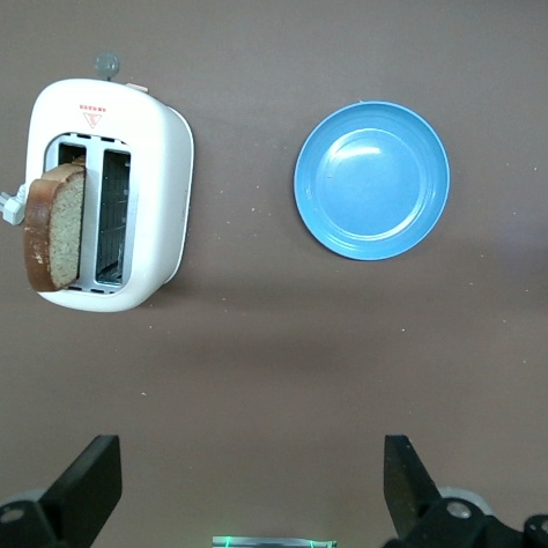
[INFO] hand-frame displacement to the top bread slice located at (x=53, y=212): left 17.5 centimetres, up 9.6 centimetres, forward 20.4 centimetres
